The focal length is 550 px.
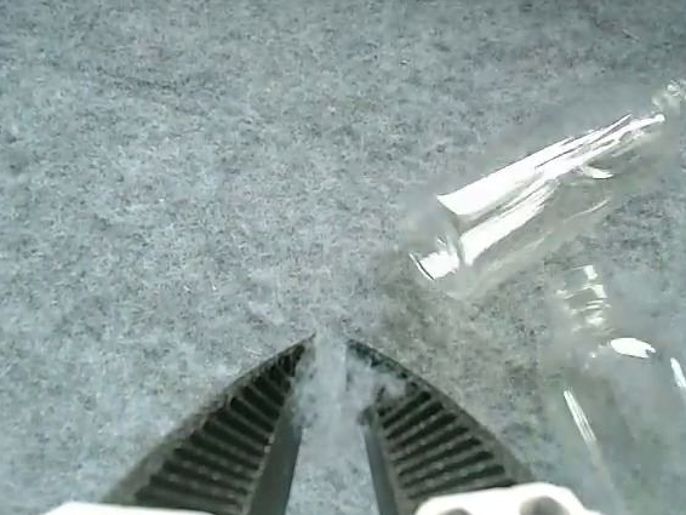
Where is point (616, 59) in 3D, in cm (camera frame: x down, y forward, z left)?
(-8.2, 22.9, -11.4)

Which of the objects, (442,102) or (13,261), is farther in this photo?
(442,102)

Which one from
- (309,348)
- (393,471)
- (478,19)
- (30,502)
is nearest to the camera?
(393,471)

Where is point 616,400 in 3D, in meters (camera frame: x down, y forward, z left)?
(0.046, 0.175, -0.088)

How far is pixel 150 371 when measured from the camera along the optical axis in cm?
17.7

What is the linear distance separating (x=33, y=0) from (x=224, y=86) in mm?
96

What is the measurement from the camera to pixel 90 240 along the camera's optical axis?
0.20 meters

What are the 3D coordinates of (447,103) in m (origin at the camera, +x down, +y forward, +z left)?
(-0.061, 0.219, -0.042)

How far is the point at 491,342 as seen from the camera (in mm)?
181

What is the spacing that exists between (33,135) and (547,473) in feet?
0.71

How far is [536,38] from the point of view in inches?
9.15

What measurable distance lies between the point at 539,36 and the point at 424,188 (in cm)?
9.0

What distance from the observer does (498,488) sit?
83 millimetres

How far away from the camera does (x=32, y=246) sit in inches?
7.62

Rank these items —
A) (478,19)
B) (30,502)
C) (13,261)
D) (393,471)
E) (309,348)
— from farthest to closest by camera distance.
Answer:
1. (478,19)
2. (13,261)
3. (30,502)
4. (309,348)
5. (393,471)

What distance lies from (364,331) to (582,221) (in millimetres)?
90

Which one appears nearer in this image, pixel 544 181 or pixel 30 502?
pixel 30 502

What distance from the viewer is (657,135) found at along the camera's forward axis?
0.21 meters

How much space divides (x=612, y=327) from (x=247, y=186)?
13.7 centimetres

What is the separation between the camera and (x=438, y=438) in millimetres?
97

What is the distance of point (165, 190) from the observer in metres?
0.20

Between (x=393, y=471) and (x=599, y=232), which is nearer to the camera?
(x=393, y=471)

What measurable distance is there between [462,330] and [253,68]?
0.436 ft
